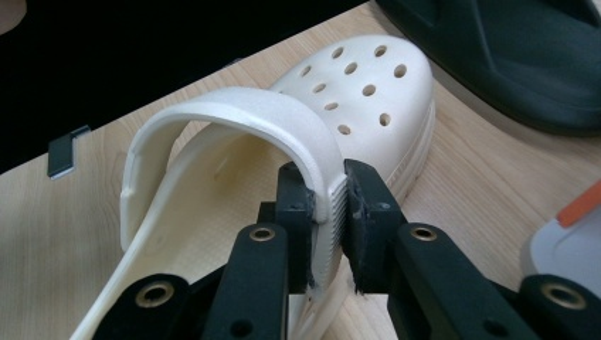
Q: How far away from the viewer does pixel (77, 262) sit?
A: 20.4 cm
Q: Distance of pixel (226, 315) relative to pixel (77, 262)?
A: 21.1 cm
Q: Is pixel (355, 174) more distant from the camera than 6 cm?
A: Yes
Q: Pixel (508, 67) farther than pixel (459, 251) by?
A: 13.8 cm
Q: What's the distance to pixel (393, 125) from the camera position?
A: 14.3 cm
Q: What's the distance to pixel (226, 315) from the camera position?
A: 4.9 cm
